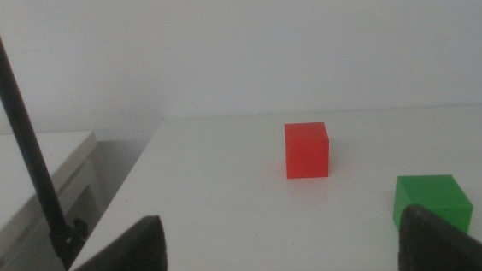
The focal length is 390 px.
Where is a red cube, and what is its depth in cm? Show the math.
Pixel: (307, 150)
Edge pixels: (306, 123), (308, 177)
Span in the image = sqrt((308 - 306)^2 + (177 - 123)^2) = 54 px
Physical span ≈ 6.9 cm
Distance from the camera = focal length * physical span / span in the image = 390 * 6.9 / 54 = 49.8 cm
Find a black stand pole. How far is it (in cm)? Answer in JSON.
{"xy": [34, 169], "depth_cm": 41.1}
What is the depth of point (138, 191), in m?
0.476
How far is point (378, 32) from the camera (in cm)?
59.8
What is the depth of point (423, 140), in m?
0.556
